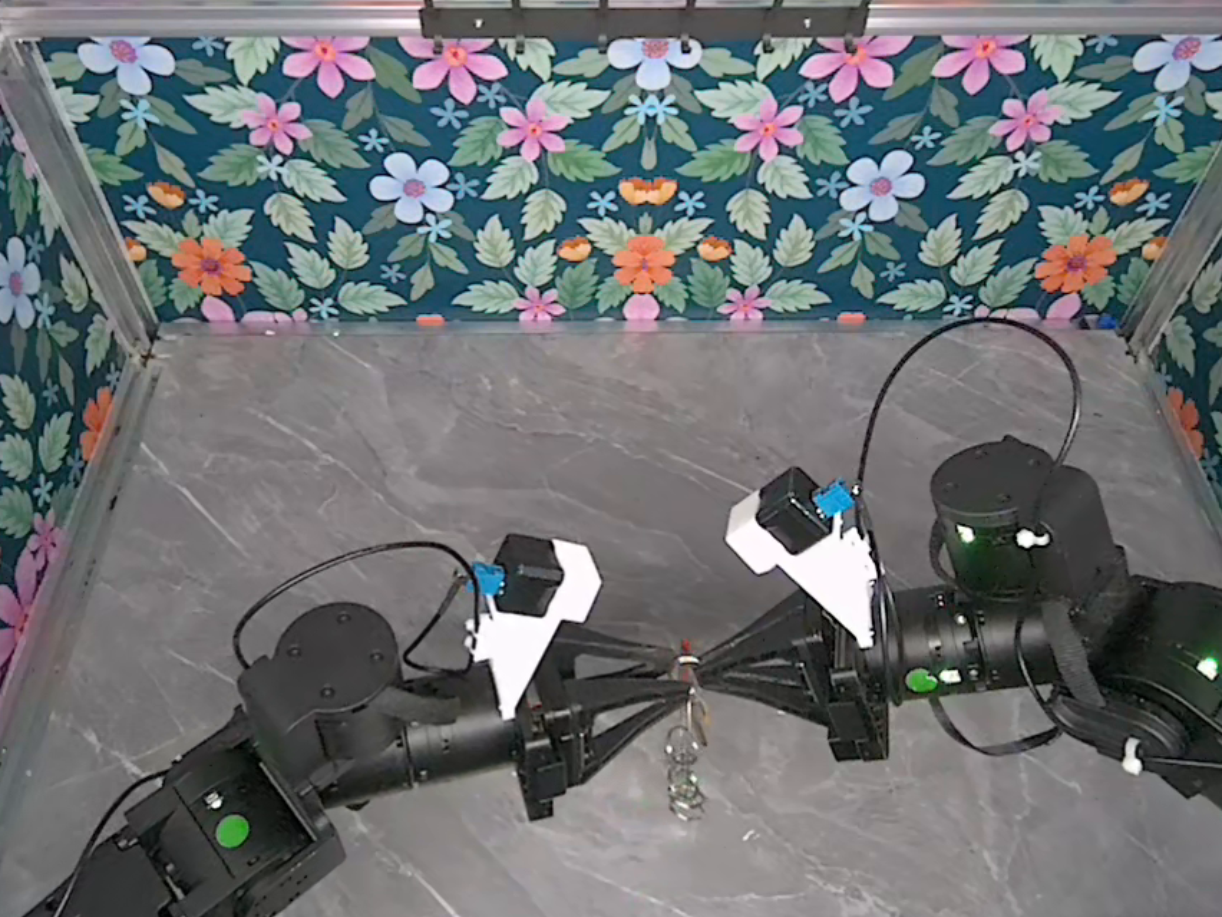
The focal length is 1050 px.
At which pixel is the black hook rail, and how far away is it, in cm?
(518, 26), 93.5 cm
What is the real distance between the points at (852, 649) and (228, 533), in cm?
72.4
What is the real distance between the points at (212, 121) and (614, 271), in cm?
45.4
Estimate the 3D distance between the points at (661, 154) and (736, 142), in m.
0.077
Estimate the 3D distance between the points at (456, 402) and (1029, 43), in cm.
67.8
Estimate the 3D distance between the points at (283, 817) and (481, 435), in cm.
64.8
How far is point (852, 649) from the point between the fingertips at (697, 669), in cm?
10.8
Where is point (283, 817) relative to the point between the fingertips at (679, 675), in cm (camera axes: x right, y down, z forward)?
-20.1, 5.1, -8.0
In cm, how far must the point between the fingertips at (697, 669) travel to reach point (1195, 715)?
25.1
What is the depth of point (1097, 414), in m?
1.159
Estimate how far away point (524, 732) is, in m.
0.524
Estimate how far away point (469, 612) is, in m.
0.522
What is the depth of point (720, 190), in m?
1.131
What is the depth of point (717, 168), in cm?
110.9
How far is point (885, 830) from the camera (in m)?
0.876
